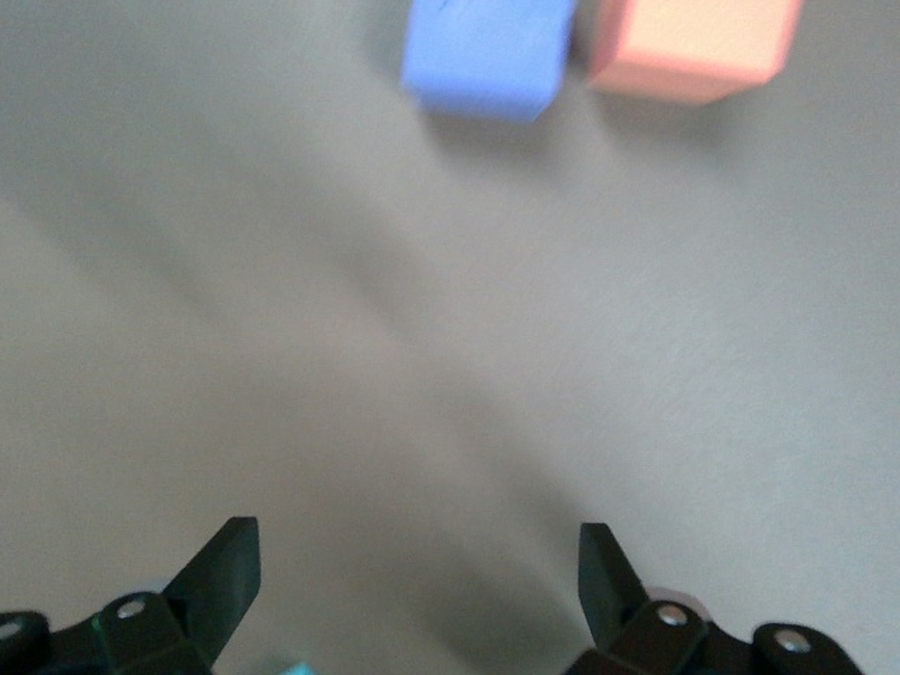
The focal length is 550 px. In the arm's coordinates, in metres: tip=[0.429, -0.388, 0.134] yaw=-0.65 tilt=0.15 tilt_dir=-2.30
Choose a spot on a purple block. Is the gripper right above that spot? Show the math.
Purple block: at (488, 56)
Where the gripper would land: (438, 394)
Error right in the picture ≈ 0.026 m
Error up in the picture ≈ 0.156 m
Picture right, in the arm's axes = (cos(yaw), sin(yaw)) = (cos(-0.65), sin(-0.65)) = (0.796, -0.605)
Picture up, in the arm's axes = (-sin(yaw), cos(yaw)) = (0.605, 0.796)
Move = error right * picture right + error up * picture up = 0.026 * (0.796, -0.605) + 0.156 * (0.605, 0.796) = (0.115, 0.108) m
Target = tip + move = (0.429, -0.388) + (0.115, 0.108) = (0.544, -0.280) m
Length of the move = sqrt(0.115^2 + 0.108^2) = 0.158 m
Lined up (within 0.02 m)? 0.158 >= 0.02, so no
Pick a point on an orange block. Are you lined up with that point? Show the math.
Orange block: at (692, 45)
Where the gripper would land: (438, 394)
Error right in the picture ≈ 0.102 m
Error up in the picture ≈ 0.158 m
Picture right, in the arm's axes = (cos(yaw), sin(yaw)) = (cos(-0.65), sin(-0.65)) = (0.796, -0.605)
Picture up, in the arm's axes = (-sin(yaw), cos(yaw)) = (0.605, 0.796)
Move = error right * picture right + error up * picture up = 0.102 * (0.796, -0.605) + 0.158 * (0.605, 0.796) = (0.177, 0.064) m
Target = tip + move = (0.429, -0.388) + (0.177, 0.064) = (0.606, -0.324) m
Length of the move = sqrt(0.177^2 + 0.064^2) = 0.188 m
Lined up (within 0.02 m)? 0.188 >= 0.02, so no
